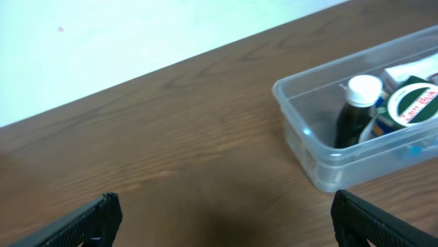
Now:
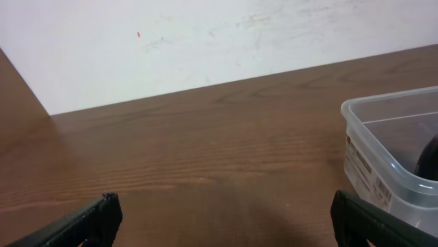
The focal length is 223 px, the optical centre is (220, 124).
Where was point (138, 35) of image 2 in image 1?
[60, 29]
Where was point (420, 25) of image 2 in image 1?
out of view
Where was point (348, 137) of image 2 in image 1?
[282, 113]
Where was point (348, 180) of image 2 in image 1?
[290, 146]
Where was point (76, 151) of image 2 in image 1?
[28, 171]
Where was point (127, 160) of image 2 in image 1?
[87, 168]
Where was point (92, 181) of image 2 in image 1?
[54, 198]
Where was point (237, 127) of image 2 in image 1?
[189, 113]
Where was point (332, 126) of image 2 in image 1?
[273, 96]
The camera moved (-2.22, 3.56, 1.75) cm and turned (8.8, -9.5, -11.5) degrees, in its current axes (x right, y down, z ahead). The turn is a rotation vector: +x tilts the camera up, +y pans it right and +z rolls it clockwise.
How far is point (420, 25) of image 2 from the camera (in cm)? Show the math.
Match in image 1: out of view, so can't triangulate
Depth by eye ≈ 53.1 cm
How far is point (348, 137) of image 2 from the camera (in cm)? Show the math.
Match in image 1: (282, 113)
Lens distortion: small
Corrected for the turn = (282, 113) rotated by (-8.8, 9.5, 11.5) degrees = (322, 165)
Parallax in y = 165 - 137 = 28 px
Pixels from centre = 165 - 124 = 41 px
Depth = (focal length × move down - pixels from centre × move ahead) / parallax = (223 × 3.56 - 41 × 1.75) / 28 = (793.88 - 71.75) / 28 = 722.13 / 28 = 25.8 cm
